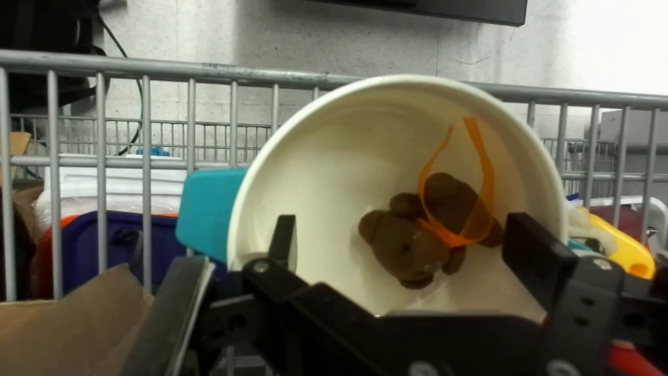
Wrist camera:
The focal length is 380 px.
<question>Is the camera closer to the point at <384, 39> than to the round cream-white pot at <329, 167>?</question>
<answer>No</answer>
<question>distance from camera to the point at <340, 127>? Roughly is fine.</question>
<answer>It's about 0.17 m away.</answer>
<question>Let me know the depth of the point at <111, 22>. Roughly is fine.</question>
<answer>It's roughly 0.82 m from the lens.</answer>
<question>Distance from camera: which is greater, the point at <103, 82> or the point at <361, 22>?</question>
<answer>That's the point at <361, 22>.</answer>
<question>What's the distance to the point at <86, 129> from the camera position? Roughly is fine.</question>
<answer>Somewhere near 0.80 m.</answer>
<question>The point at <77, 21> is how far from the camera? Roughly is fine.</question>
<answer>About 0.74 m from the camera.</answer>
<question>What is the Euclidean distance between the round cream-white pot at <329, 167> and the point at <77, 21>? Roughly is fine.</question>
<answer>Estimated: 0.82 m.</answer>
